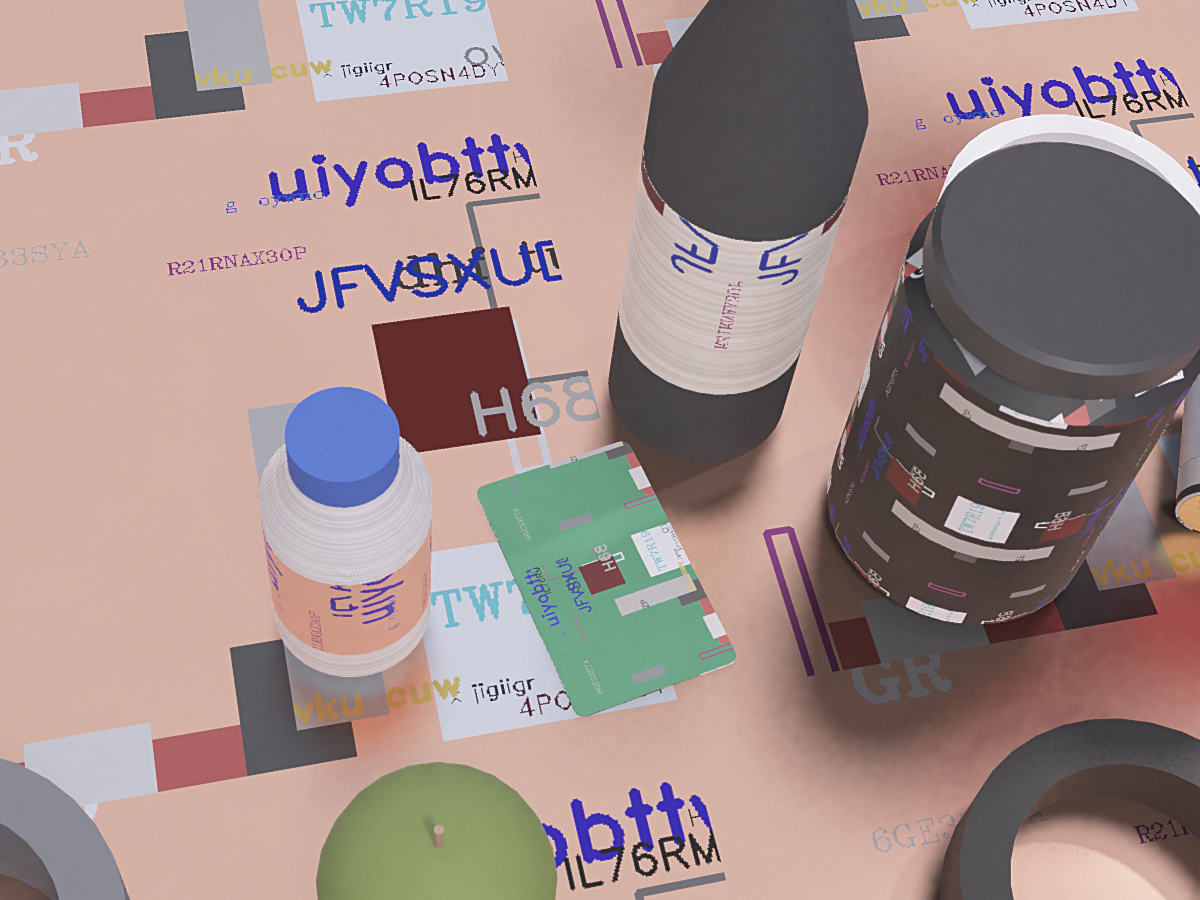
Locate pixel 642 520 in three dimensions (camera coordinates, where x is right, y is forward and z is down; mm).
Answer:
(14, 598, 23)

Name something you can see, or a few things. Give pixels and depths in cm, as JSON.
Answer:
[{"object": "card", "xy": [604, 578], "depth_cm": 58.5}]

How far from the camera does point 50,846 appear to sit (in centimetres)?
47.6

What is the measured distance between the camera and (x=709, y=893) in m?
0.534

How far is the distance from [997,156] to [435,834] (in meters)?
0.234

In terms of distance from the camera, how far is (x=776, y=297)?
1.773ft

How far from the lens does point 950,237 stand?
49.1 cm

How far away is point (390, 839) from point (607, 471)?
6.69 inches

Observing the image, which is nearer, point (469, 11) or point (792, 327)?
point (792, 327)

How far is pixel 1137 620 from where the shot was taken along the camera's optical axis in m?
0.594

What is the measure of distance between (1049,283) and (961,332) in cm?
2.6

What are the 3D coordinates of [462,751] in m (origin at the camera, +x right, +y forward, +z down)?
(-0.041, 0.551, 0.089)

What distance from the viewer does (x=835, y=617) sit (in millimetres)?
586

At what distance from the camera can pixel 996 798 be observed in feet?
1.742

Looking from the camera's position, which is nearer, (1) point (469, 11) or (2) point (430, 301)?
(2) point (430, 301)

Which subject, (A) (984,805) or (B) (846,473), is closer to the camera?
(A) (984,805)

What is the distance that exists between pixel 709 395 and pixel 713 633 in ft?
0.242

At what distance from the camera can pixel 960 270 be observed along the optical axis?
48.5 centimetres
